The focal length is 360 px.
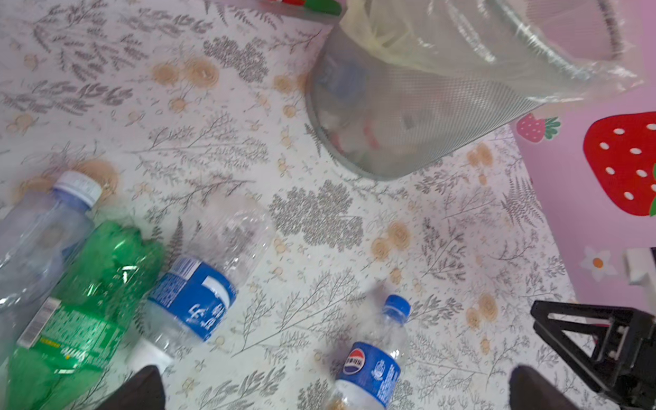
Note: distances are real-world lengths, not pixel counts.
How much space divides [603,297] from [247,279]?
26.83 inches

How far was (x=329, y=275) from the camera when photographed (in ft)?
1.434

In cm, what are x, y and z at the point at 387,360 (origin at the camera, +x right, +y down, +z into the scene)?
(6.2, 15.0, 37.5)

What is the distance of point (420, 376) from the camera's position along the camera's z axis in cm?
45.6

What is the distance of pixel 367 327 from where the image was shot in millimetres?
435

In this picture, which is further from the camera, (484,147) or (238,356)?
(484,147)

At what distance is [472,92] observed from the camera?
32.0cm

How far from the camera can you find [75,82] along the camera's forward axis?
369 mm

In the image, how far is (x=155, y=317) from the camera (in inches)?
11.87

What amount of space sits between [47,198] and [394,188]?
0.400 meters

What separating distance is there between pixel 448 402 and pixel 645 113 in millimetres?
558

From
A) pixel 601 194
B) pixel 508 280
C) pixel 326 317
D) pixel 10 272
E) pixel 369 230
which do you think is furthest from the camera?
pixel 601 194

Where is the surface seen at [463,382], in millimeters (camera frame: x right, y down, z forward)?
(183, 221, 483)

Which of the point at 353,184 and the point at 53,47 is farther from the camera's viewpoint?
the point at 353,184

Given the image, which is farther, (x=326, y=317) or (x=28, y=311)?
(x=326, y=317)

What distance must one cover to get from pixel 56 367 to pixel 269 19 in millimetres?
451

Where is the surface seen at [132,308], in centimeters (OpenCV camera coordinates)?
(-15.7, 7.7, 29.8)

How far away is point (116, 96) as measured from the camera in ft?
1.257

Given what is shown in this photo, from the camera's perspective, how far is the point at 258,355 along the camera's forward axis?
1.232 feet

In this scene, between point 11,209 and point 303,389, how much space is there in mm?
302

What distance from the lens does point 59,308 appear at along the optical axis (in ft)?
0.875

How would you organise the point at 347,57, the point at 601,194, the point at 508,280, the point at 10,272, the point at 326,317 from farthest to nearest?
the point at 601,194 → the point at 508,280 → the point at 326,317 → the point at 347,57 → the point at 10,272

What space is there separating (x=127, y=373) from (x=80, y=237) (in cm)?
11.8
